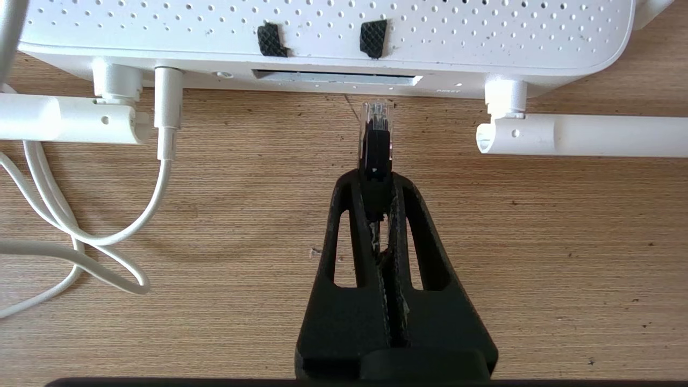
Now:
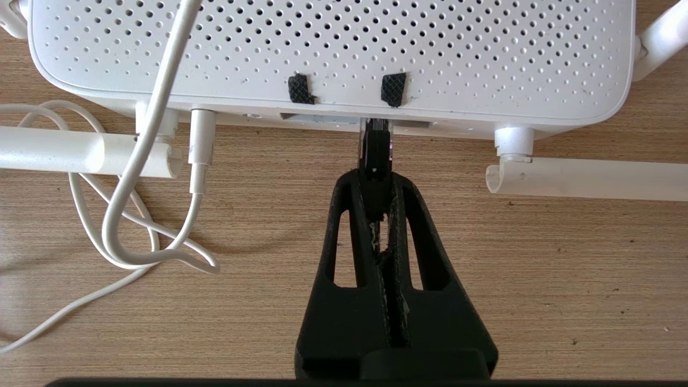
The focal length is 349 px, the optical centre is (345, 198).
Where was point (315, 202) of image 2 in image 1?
[292, 202]
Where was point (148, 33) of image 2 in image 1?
out of view
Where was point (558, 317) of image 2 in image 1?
[572, 333]
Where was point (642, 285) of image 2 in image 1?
[664, 295]
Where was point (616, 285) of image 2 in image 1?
[635, 295]
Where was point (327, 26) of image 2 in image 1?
out of view
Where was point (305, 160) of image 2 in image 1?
[280, 154]
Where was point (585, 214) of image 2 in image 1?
[597, 214]
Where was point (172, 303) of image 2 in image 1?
[124, 322]
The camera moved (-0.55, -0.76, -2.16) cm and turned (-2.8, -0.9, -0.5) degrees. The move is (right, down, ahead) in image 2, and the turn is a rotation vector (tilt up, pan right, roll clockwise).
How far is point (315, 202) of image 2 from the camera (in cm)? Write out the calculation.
Match in image 1: (292, 202)
Lens distortion: small
With the camera's turn undone = (292, 202) rotated by (2.8, 0.9, 0.5) degrees = (298, 185)
Parallax in x = 298 - 315 = -17 px
Pixels from centre = 298 - 345 = -47 px
Depth = (focal length · move right - pixels from centre · move ahead) / parallax = (349 · (-0.55) - (-47) · (-2.16)) / (-17) = (-191.95 - 101.52) / (-17) = -293.47 / (-17) = 17.3 cm
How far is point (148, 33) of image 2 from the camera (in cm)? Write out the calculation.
Match in image 1: out of view, so can't triangulate
Estimated depth ≈ 11.3 cm
